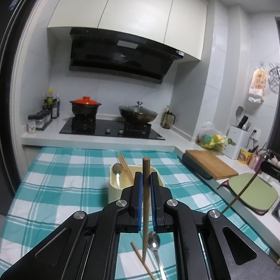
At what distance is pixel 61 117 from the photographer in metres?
1.098

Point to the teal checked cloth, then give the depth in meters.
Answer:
(61, 185), 0.452 meters

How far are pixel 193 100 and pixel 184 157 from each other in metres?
0.564

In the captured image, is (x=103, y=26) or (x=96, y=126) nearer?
(x=103, y=26)

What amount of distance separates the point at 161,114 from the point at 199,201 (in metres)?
1.117

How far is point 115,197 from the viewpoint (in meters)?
0.361

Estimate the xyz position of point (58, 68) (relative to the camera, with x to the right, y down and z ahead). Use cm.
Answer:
(-76.4, -66.1, 97.8)

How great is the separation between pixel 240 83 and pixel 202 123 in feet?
1.683

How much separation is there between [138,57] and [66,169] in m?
0.999

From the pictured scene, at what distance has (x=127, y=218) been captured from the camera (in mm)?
70

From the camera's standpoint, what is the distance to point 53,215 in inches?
12.35

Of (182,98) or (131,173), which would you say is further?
(182,98)

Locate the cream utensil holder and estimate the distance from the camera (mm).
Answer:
(114, 192), 354 mm

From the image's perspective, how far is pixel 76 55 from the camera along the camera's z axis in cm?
86.9

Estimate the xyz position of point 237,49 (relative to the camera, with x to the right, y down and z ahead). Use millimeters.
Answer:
(824, -785, 756)

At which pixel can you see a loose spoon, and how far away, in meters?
[154,245], 0.292 meters

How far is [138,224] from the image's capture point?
0.216 ft

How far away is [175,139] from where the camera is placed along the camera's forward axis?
3.573ft

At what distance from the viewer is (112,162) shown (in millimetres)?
702

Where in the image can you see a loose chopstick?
(143,264)

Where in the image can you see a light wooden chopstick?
[145, 205]

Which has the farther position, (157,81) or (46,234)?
(157,81)
